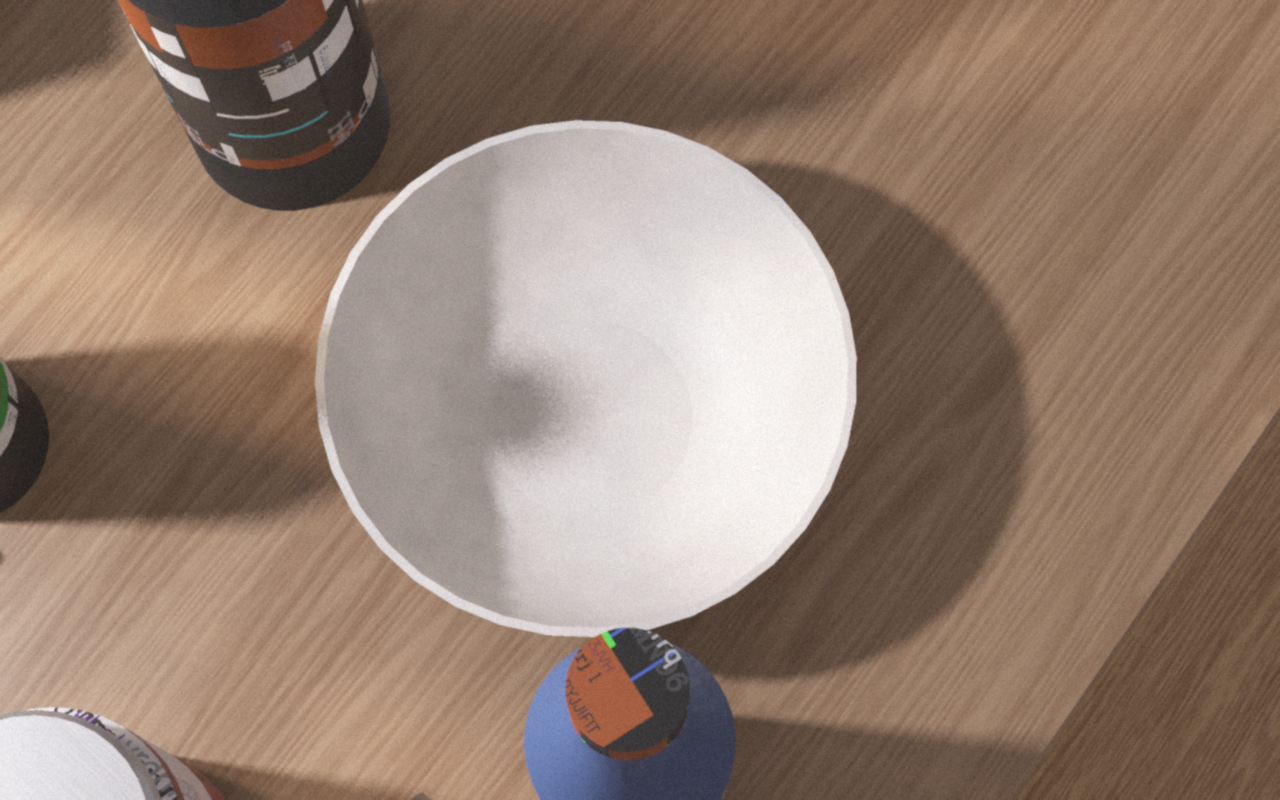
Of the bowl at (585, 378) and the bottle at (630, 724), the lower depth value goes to the bottle.
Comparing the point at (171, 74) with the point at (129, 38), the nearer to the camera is the point at (171, 74).
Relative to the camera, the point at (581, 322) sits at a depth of 76.5 centimetres.
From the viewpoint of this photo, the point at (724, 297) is 75.3 centimetres away.
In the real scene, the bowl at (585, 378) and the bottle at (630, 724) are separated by 27.7 centimetres, point to point.
